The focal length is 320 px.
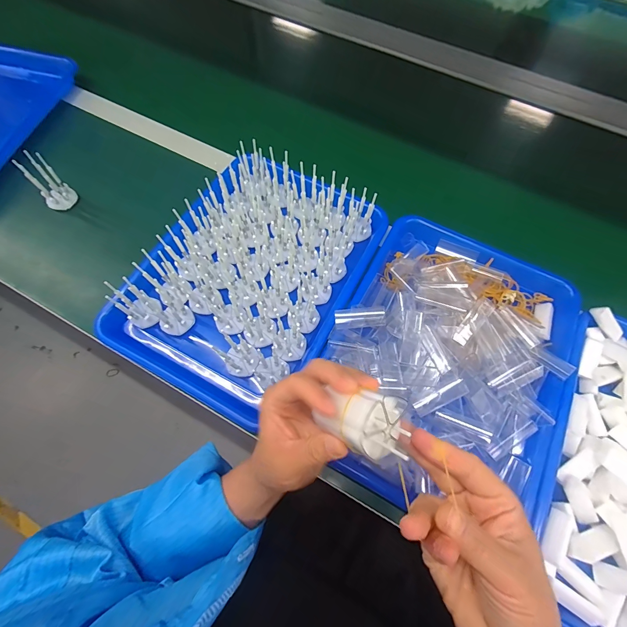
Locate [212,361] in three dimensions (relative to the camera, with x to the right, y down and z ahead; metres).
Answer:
(-0.119, 0.057, 0.373)

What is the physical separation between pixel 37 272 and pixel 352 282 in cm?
42.9

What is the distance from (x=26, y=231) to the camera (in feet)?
1.514

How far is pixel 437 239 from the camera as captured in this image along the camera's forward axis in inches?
16.99

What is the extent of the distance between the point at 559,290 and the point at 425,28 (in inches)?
61.52

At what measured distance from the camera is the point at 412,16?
1.352 m

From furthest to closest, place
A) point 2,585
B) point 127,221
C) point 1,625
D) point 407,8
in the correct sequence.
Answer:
point 407,8 > point 127,221 > point 2,585 > point 1,625

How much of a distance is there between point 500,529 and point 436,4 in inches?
72.54

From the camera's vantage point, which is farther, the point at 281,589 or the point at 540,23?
the point at 540,23

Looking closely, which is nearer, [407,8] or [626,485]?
[626,485]

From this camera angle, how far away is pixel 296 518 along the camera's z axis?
0.389 metres

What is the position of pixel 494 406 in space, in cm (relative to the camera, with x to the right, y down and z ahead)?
(19.1, 9.8, 33.4)

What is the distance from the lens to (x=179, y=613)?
7.99 inches

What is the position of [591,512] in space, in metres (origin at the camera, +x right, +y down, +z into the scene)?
(0.272, 0.195, 0.309)

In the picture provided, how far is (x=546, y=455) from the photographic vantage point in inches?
12.68

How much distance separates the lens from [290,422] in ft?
0.828

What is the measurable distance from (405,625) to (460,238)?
0.433 meters

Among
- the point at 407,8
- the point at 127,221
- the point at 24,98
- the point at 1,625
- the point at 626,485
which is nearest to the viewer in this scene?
the point at 1,625

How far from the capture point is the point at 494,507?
0.202 metres

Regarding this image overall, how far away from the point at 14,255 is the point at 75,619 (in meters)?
0.445

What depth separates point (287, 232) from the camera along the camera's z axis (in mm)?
423

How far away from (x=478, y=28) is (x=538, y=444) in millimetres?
1725
